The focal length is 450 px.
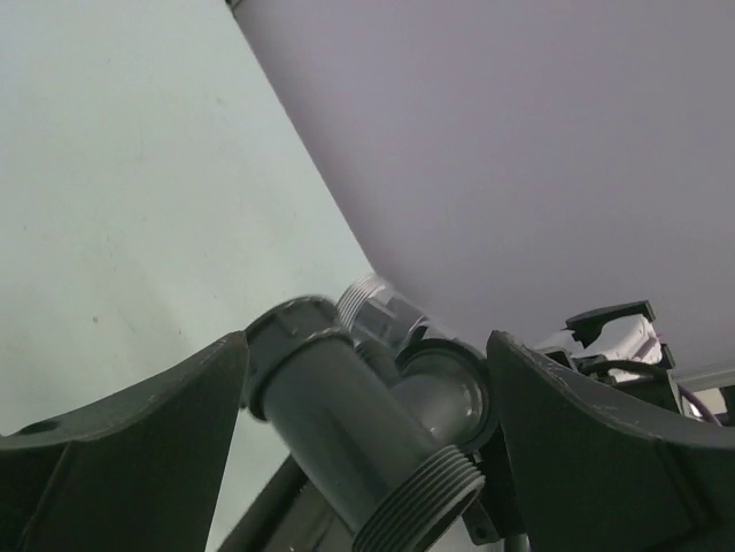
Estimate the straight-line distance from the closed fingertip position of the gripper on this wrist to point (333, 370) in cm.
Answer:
4.0

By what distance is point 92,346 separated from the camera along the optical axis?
397 millimetres

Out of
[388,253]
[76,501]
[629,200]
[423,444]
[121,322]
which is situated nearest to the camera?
[76,501]

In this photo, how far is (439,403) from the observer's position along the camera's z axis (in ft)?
0.78

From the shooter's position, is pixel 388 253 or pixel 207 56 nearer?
pixel 207 56

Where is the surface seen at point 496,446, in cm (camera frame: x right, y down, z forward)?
(8.5, 11.4, 30.9)

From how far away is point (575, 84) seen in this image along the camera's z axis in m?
0.71

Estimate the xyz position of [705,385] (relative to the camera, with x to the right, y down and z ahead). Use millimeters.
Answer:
(598, 188, 803)

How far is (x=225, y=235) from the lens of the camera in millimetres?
585

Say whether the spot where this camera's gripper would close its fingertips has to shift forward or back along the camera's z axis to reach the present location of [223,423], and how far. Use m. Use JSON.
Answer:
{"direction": "back", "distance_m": 0.023}

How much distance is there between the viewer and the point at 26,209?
391mm

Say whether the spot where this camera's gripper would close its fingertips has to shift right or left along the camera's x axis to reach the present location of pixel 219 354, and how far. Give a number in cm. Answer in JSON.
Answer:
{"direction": "left", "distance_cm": 4.0}

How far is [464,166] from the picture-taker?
81.7cm

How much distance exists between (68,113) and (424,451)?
19.78 inches

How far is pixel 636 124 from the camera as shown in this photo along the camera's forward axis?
70.2cm

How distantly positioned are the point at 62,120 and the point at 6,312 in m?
0.21

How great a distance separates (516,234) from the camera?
2.726 ft

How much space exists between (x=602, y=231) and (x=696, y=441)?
31.66 inches

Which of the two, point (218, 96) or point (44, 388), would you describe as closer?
point (44, 388)

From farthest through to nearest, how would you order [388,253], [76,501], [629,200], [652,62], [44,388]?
[388,253] → [629,200] → [652,62] → [44,388] → [76,501]

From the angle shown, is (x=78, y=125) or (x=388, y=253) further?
(x=388, y=253)

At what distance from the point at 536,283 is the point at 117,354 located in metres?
0.70

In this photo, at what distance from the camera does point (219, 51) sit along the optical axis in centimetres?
72.3

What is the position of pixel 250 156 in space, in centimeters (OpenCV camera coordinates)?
(-18.7, -19.0, 68.9)

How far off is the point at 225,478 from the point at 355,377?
0.36 metres

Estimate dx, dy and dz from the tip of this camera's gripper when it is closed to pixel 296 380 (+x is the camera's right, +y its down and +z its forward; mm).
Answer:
(-29, 22, 31)

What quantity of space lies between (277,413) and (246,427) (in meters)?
0.36
